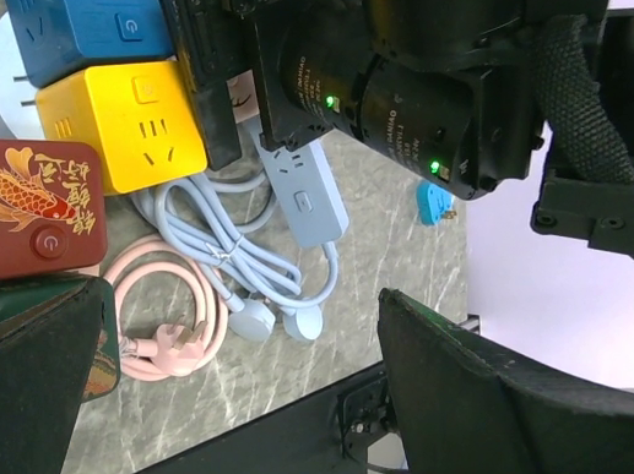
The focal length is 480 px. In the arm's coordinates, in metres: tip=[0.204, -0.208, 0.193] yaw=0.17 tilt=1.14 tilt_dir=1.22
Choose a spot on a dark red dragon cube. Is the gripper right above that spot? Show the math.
Dark red dragon cube: at (21, 206)
Going straight down, the gripper lands at: (67, 279)
Gap right in the picture ≈ -0.030 m
Gap up in the picture ≈ 0.032 m
Picture right, in the arm's axes = (cos(yaw), sin(yaw)) = (cos(0.17), sin(0.17)) = (0.986, 0.169)
Picture up, in the arm's axes = (-sin(yaw), cos(yaw)) = (-0.169, 0.986)
Move = gap right × picture right + gap up × picture up = -0.030 × (0.986, 0.169) + 0.032 × (-0.169, 0.986) = (-0.035, 0.026) m
Goal = tip + move = (0.204, -0.208) + (-0.035, 0.026) = (0.169, -0.182) m
Distance to move = √((-0.035)² + 0.026²) = 0.044 m
Lined up (within 0.02 m)? 0.044 ≥ 0.02, so no
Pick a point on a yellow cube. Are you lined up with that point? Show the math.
Yellow cube: at (131, 120)
Going straight down, the gripper lands at: (67, 279)
Gap right in the picture ≈ 0.019 m
Gap up in the picture ≈ 0.077 m
Picture right, in the arm's axes = (cos(yaw), sin(yaw)) = (cos(0.17), sin(0.17)) = (0.986, 0.169)
Picture up, in the arm's axes = (-sin(yaw), cos(yaw)) = (-0.169, 0.986)
Move = gap right × picture right + gap up × picture up = 0.019 × (0.986, 0.169) + 0.077 × (-0.169, 0.986) = (0.006, 0.079) m
Goal = tip + move = (0.204, -0.208) + (0.006, 0.079) = (0.210, -0.129) m
Distance to move = √(0.006² + 0.079²) = 0.079 m
Lined up (within 0.02 m)? 0.079 ≥ 0.02, so no
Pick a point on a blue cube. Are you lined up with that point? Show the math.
Blue cube: at (95, 4)
Going straight down, the gripper lands at: (67, 279)
Gap right in the picture ≈ -0.002 m
Gap up in the picture ≈ 0.125 m
Picture right, in the arm's axes = (cos(yaw), sin(yaw)) = (cos(0.17), sin(0.17)) = (0.986, 0.169)
Picture up, in the arm's axes = (-sin(yaw), cos(yaw)) = (-0.169, 0.986)
Move = gap right × picture right + gap up × picture up = -0.002 × (0.986, 0.169) + 0.125 × (-0.169, 0.986) = (-0.023, 0.123) m
Goal = tip + move = (0.204, -0.208) + (-0.023, 0.123) = (0.181, -0.085) m
Distance to move = √((-0.023)² + 0.123²) = 0.125 m
Lined up (within 0.02 m)? 0.125 ≥ 0.02, so no
